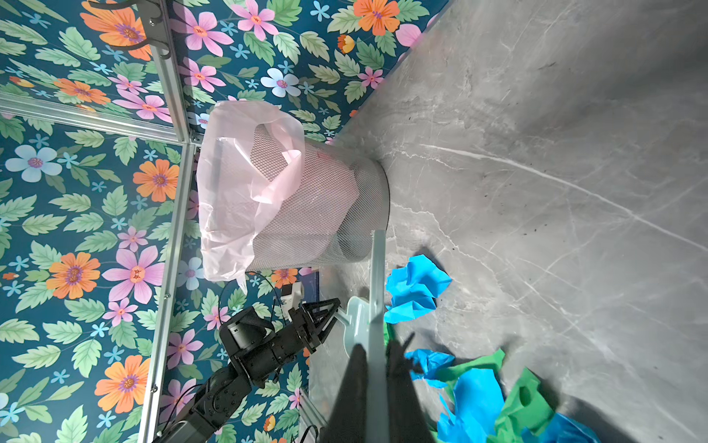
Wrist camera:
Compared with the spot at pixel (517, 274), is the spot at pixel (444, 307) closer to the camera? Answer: No.
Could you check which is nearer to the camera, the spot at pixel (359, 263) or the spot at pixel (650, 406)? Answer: The spot at pixel (650, 406).
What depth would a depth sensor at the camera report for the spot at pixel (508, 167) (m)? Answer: Approx. 0.274 metres.
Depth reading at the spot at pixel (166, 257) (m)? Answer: Approx. 0.720 metres.
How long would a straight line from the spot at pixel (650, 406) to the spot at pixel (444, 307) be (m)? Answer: Approx. 0.188 metres.
